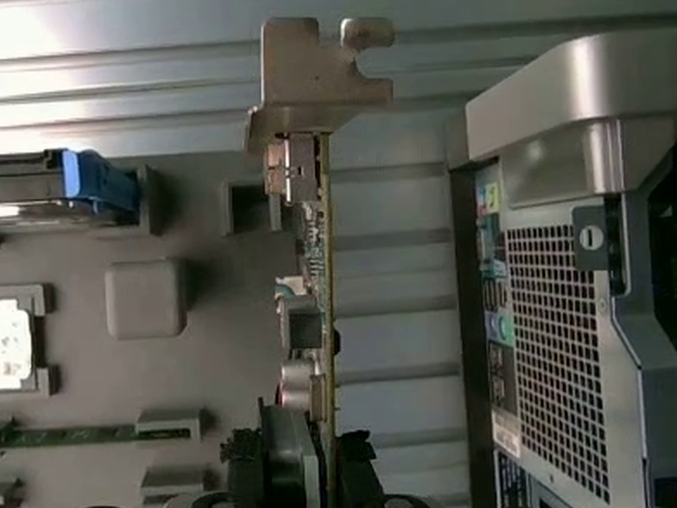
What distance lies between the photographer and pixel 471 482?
0.401 meters

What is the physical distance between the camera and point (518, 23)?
1.376 feet

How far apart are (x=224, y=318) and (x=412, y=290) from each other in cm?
11.3

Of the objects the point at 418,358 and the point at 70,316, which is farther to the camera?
the point at 418,358

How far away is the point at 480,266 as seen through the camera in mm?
394

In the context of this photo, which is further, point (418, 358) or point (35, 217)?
point (418, 358)

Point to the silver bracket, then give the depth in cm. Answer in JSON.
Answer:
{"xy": [317, 80], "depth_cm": 13.1}

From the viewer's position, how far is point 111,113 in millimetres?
391

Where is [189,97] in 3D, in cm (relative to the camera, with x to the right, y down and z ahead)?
(-8.8, -9.2, 39.6)

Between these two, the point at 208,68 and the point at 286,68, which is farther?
the point at 208,68

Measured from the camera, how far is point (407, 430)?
0.412 metres

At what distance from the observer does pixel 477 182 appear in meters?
0.395

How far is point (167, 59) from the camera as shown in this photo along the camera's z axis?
0.394 metres

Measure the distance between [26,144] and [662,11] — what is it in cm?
38.8

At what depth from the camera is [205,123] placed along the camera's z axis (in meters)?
0.397

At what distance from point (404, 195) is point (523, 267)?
96 mm

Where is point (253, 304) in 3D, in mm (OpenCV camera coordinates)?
(-50, 29, 396)

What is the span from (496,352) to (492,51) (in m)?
0.178
